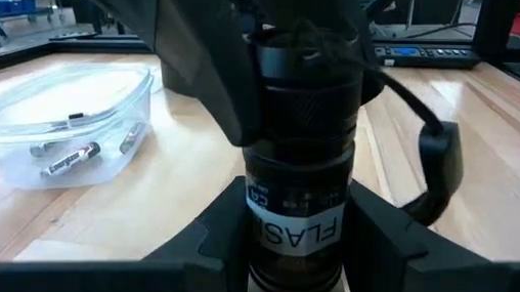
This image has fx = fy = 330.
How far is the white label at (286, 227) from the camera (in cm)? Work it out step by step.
Physical span ≈ 2.1 cm
Opposite edges: (258, 226), (340, 231)
Span in the image = √((340 - 258)² + (231 - 226)²) = 82 px
Distance = focal length · physical span / span in the image = 330 · 2.1 / 82 = 8.5 cm
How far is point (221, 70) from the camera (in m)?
0.068
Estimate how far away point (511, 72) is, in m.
0.426
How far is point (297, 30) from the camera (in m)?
0.072
